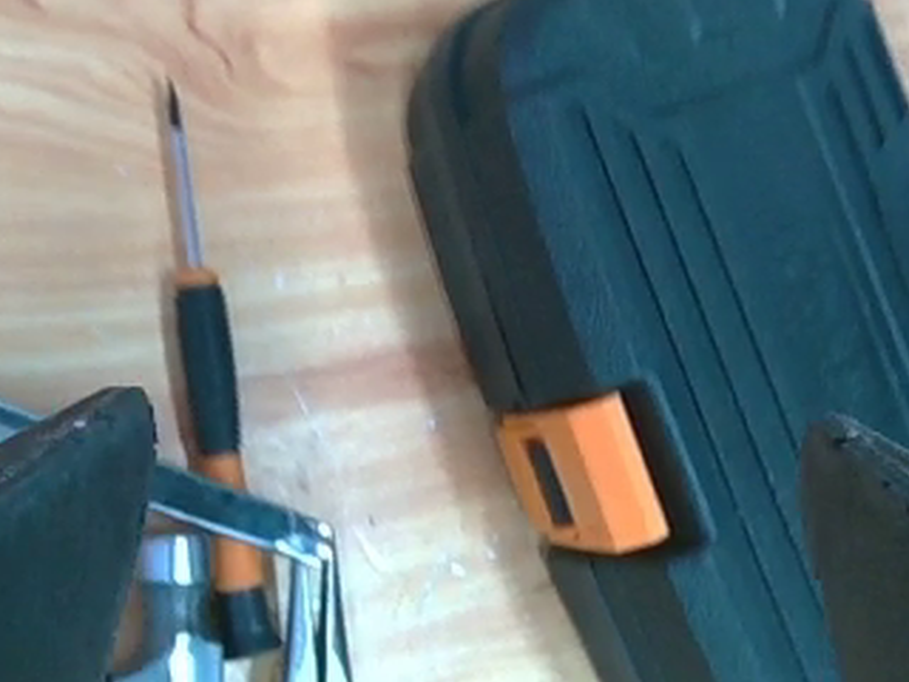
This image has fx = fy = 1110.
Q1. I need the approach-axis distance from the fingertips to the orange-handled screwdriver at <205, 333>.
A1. about 8.3 cm

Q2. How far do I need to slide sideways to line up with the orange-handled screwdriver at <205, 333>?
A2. left 6.7 cm

